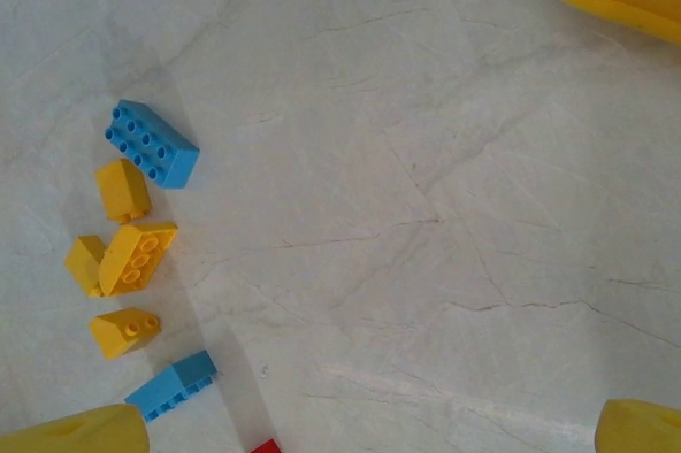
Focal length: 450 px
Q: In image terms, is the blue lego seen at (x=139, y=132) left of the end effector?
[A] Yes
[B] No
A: A
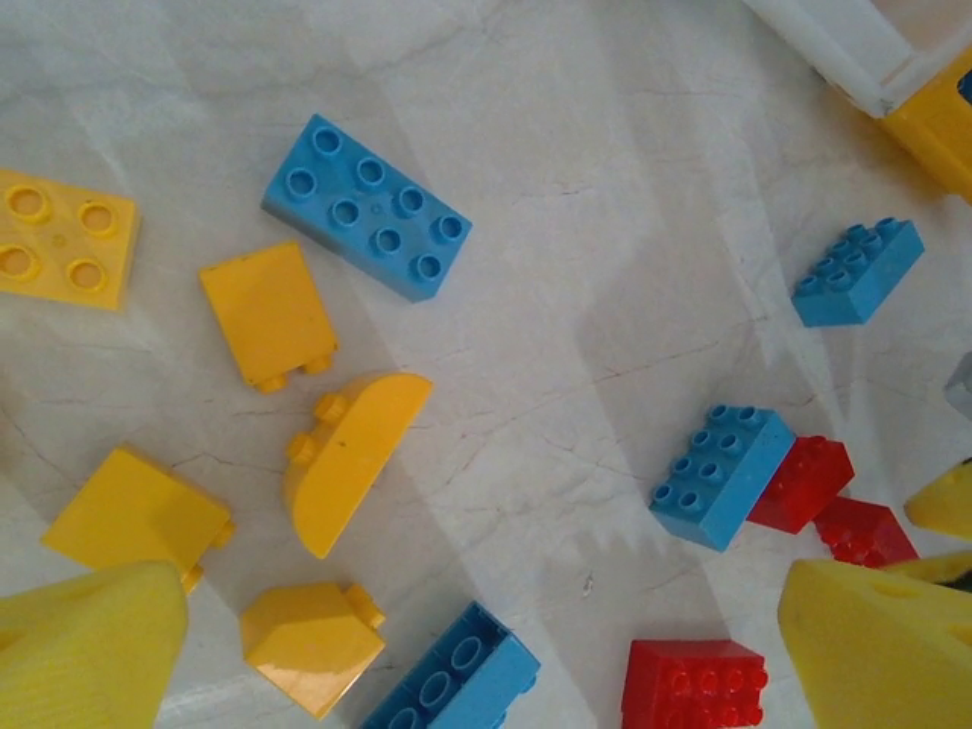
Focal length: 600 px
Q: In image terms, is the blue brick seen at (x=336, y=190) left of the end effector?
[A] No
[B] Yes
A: B
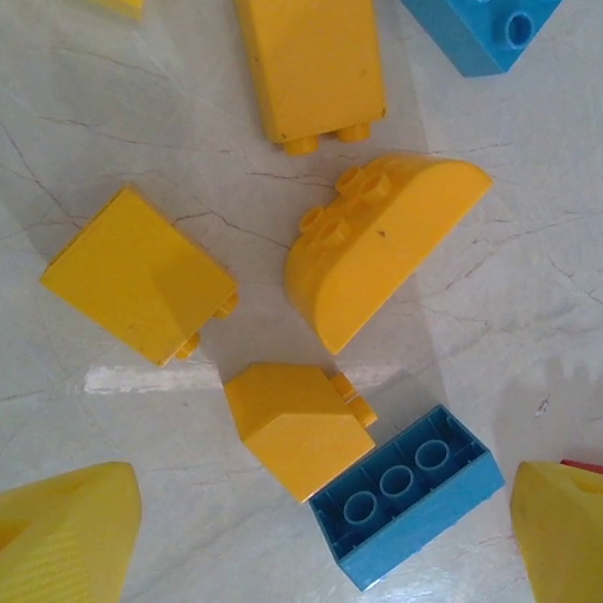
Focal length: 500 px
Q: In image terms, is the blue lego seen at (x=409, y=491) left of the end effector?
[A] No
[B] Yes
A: A
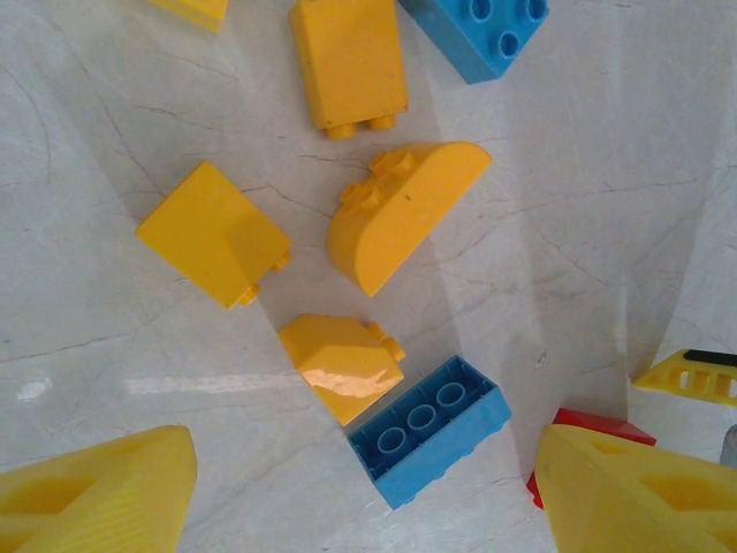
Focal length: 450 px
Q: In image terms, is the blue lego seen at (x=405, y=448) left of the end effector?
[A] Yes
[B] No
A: B
